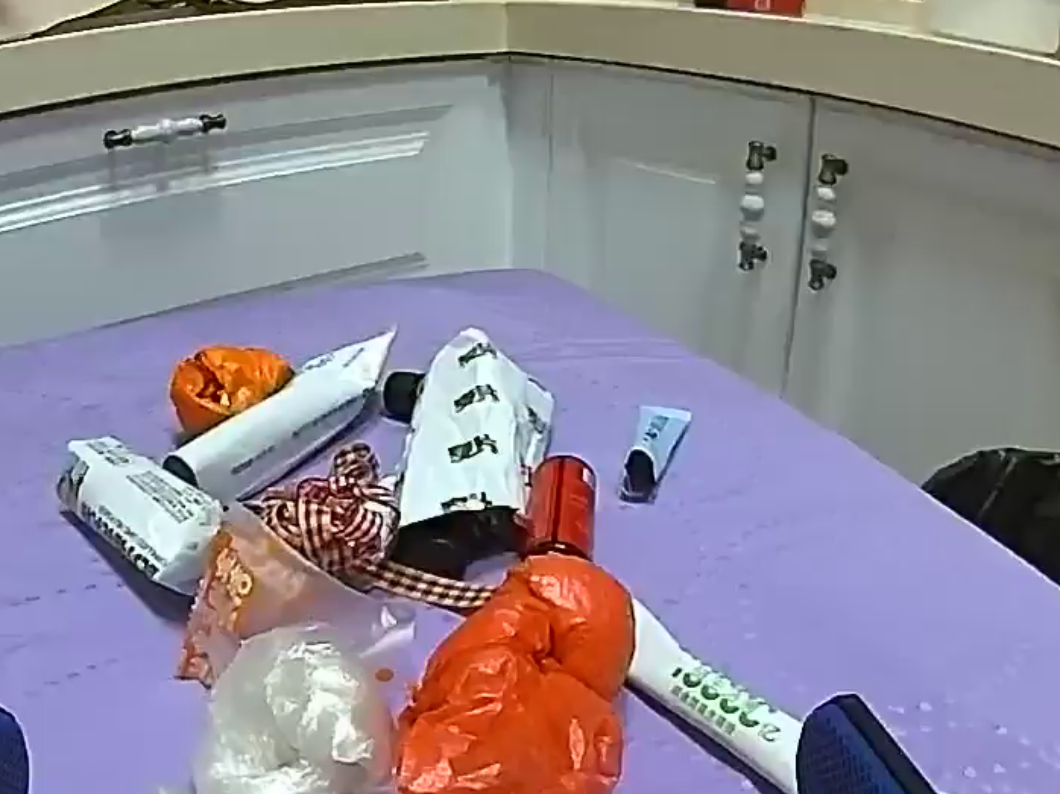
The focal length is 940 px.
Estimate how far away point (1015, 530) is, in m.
0.510
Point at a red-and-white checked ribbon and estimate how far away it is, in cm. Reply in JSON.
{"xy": [330, 516], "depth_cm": 28.5}
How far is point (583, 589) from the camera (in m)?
0.238
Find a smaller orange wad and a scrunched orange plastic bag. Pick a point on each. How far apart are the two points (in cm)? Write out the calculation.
Smaller orange wad: at (227, 383), depth ≈ 39.0 cm
Scrunched orange plastic bag: at (520, 714), depth ≈ 20.2 cm
Offset in the image plane ≈ 13.5 cm
Depth offset = 39.0 − 20.2 = 18.8 cm
Distance = √(offset in the image plane² + depth offset²) = √(13.5² + 18.8²) = 23.1 cm
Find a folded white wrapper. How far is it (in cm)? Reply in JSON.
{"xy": [140, 516], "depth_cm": 31.0}
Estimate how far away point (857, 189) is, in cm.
69.9
